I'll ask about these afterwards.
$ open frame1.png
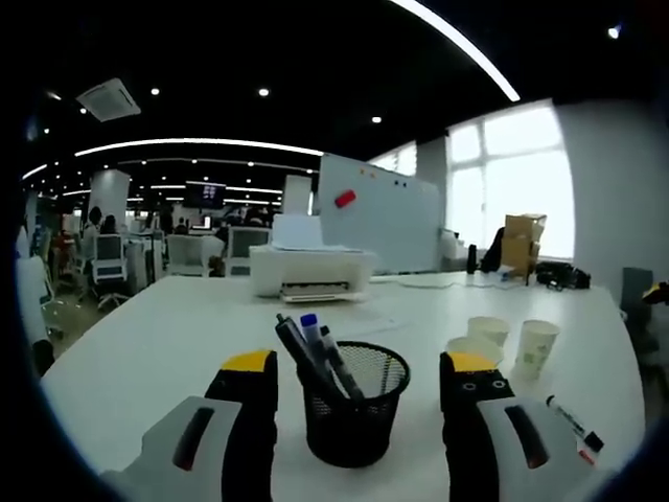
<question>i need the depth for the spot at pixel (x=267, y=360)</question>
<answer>~0.10 metres</answer>
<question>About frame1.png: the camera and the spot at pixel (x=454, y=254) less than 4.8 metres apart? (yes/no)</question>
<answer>yes</answer>
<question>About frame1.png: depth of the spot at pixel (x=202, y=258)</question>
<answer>~1.89 metres</answer>
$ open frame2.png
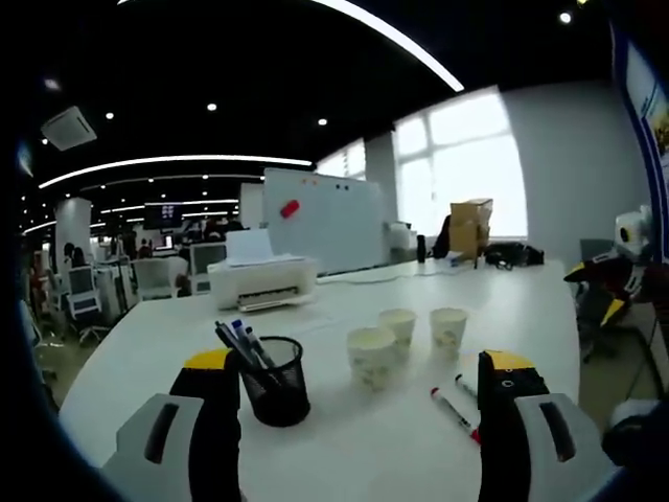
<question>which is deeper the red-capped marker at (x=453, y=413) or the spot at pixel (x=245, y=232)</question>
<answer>the spot at pixel (x=245, y=232)</answer>
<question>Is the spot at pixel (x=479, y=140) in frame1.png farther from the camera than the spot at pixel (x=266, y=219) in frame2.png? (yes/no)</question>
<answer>yes</answer>
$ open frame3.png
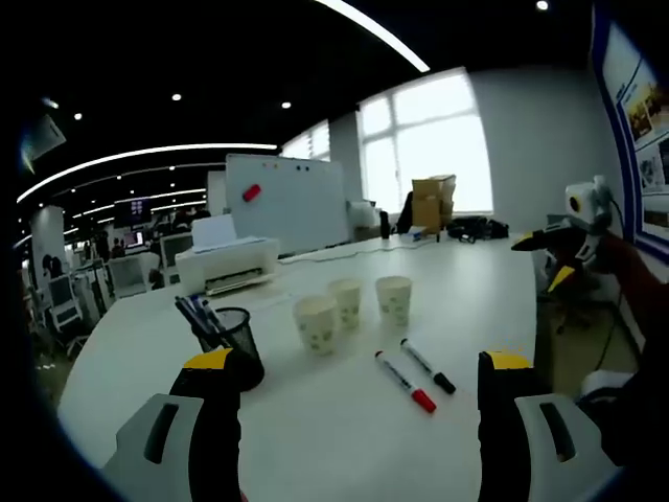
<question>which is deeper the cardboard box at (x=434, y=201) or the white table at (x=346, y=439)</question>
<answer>the cardboard box</answer>
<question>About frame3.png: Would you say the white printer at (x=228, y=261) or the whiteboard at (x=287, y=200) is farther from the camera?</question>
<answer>the whiteboard</answer>
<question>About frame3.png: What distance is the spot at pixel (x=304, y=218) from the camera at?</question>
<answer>~1.38 metres</answer>
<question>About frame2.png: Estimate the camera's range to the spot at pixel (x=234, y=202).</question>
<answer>~5.09 metres</answer>
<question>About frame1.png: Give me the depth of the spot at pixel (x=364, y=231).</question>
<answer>~1.18 metres</answer>
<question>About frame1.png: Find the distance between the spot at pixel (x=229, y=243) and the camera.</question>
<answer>~1.94 metres</answer>
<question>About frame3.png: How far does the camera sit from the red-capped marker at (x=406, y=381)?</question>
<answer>~0.23 metres</answer>
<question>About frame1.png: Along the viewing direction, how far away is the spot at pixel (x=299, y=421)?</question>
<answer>~0.18 metres</answer>
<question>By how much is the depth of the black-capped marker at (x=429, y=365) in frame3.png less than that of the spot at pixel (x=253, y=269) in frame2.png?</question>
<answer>0.44 metres</answer>
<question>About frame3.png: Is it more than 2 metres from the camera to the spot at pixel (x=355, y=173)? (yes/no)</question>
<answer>yes</answer>
